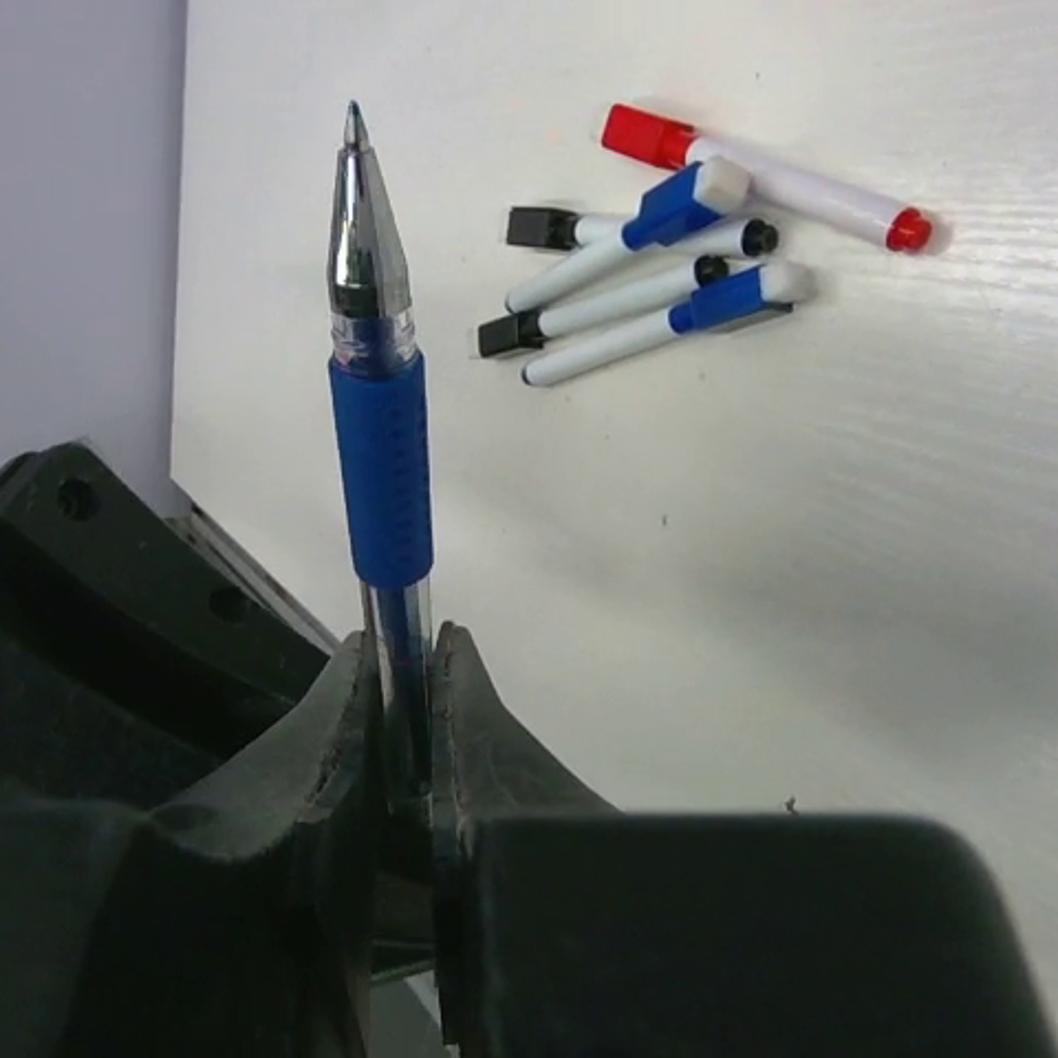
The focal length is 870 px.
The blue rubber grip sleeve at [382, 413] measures 0.010 m across.
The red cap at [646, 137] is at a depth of 0.243 m.
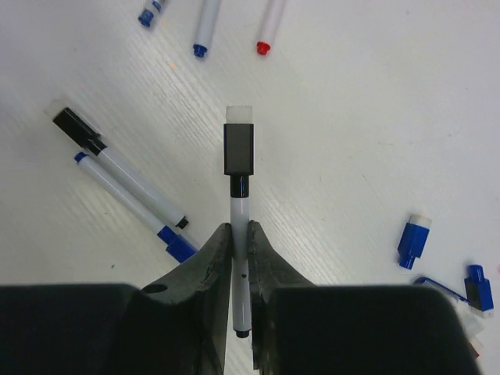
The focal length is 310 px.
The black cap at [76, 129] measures 0.012 m across.
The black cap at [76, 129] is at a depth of 0.184 m.
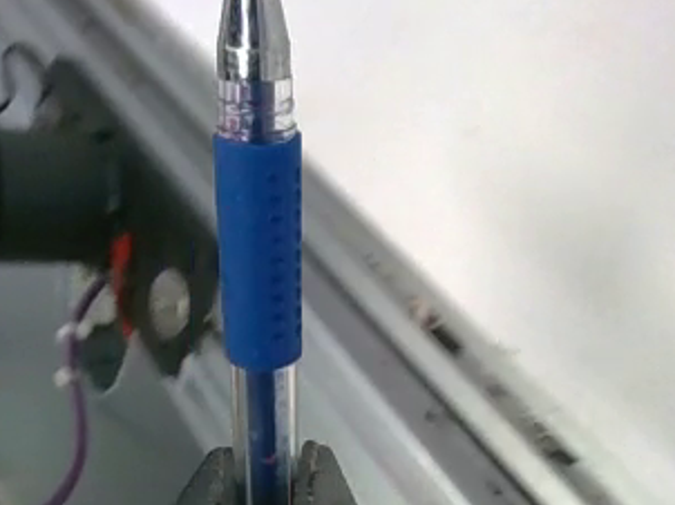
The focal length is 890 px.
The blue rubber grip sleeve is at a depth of 0.098 m.
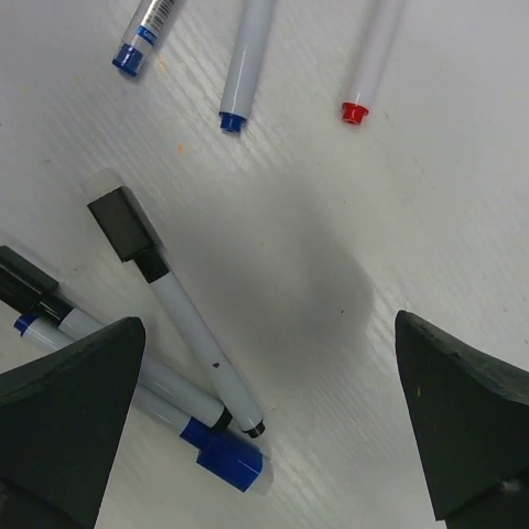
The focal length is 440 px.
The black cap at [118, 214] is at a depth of 0.143 m.
